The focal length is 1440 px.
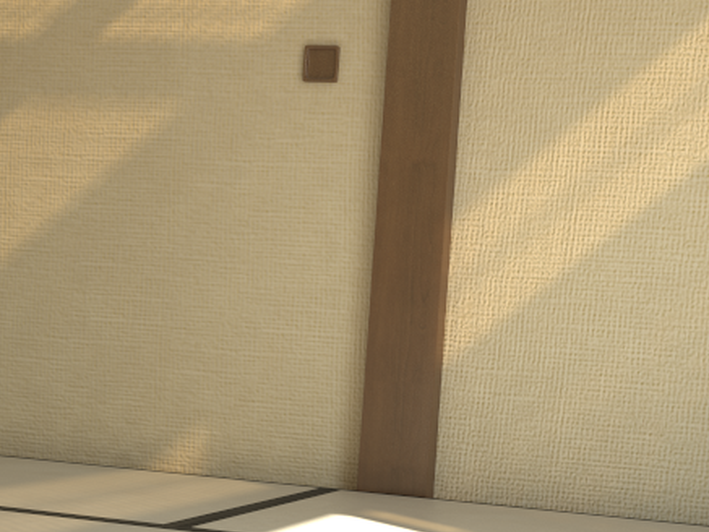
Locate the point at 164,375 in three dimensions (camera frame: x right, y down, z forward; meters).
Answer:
(-0.53, 0.31, 4.05)

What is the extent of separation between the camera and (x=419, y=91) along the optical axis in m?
3.79

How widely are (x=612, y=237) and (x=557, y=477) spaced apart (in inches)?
25.0

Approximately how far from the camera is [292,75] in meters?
3.99

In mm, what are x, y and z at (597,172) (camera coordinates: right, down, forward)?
(629, -241, 3701)

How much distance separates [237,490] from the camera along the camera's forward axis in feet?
11.7

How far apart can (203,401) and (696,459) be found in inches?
53.3

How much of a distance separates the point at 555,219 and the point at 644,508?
0.77 meters

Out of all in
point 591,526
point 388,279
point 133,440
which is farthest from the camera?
point 133,440

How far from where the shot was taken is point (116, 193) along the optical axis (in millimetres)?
4131

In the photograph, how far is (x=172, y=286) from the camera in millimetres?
4058

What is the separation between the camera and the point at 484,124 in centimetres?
380

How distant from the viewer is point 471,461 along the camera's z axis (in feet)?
12.3

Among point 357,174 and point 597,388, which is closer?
point 597,388

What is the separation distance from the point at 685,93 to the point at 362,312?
3.36 ft

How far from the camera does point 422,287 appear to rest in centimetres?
375

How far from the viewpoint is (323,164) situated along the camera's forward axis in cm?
394

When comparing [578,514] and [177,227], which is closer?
[578,514]

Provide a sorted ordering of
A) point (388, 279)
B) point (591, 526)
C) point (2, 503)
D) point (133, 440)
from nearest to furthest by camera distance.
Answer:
point (2, 503) → point (591, 526) → point (388, 279) → point (133, 440)

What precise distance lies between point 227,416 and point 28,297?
71cm

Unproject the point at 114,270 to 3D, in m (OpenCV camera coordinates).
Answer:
(-0.68, 0.01, 4.12)

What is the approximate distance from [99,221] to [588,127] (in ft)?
4.65

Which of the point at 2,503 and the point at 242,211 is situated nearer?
the point at 2,503
